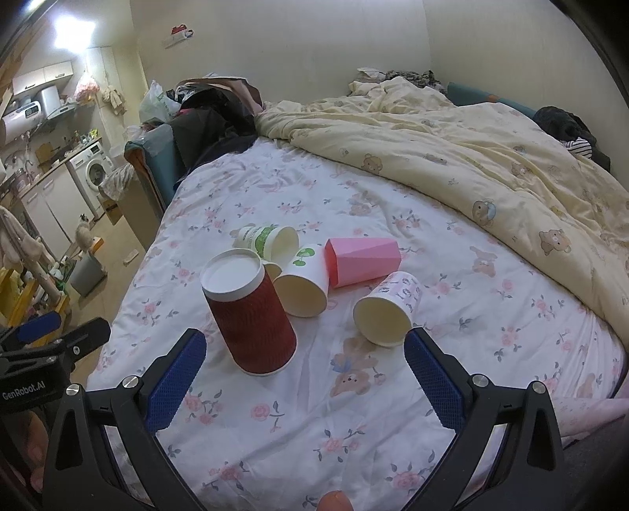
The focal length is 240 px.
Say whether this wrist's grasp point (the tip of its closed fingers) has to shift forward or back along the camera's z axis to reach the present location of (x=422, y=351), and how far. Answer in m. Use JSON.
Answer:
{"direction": "back", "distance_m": 0.040}

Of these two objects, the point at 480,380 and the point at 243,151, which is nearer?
the point at 480,380

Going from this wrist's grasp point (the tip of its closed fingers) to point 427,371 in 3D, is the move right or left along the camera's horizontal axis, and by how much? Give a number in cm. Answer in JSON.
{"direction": "right", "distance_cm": 4.9}

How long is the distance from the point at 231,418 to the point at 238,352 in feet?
0.26

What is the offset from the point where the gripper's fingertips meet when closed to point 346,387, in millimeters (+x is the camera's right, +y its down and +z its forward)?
(43, 97, 99)

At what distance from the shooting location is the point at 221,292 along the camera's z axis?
18.8cm

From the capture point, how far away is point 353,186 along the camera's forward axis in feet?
1.75

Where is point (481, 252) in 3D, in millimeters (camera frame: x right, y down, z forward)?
(292, -14, 321)

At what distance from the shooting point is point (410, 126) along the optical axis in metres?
0.68

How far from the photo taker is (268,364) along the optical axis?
0.798 feet

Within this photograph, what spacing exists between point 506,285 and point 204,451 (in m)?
0.44

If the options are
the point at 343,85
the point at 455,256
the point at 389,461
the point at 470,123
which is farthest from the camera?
the point at 343,85

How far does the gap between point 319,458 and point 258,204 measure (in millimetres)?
487

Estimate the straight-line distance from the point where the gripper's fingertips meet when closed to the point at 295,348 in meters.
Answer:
0.16

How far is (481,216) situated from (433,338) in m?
0.26

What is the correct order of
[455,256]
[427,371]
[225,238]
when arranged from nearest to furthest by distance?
[427,371]
[455,256]
[225,238]

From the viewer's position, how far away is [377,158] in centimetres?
51.3

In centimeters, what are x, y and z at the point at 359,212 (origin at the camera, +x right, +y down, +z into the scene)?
(10.9, -9.6, 46.4)

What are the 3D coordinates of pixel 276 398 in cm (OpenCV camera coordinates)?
(-3.0, 14.9, 23.2)

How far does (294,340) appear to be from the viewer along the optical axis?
26.8 centimetres

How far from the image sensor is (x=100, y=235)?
1.64m

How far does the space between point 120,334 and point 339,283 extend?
345 millimetres

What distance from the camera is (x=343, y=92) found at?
134.1 cm

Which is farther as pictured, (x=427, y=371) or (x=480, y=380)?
(x=427, y=371)

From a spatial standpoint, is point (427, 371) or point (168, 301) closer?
point (427, 371)

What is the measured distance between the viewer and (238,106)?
1.04 metres

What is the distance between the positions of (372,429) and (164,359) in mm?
200
